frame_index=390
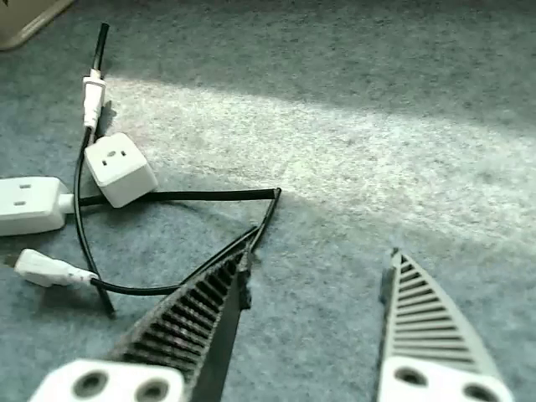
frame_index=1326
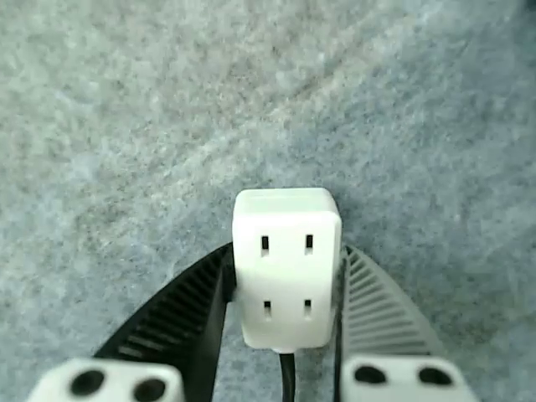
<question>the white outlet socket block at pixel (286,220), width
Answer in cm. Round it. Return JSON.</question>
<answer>{"result_cm": 3}</answer>
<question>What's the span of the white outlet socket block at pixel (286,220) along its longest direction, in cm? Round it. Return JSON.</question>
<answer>{"result_cm": 5}</answer>
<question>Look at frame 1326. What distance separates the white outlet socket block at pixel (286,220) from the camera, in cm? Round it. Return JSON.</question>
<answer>{"result_cm": 10}</answer>
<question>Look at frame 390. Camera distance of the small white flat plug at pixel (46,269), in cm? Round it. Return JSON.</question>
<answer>{"result_cm": 19}</answer>
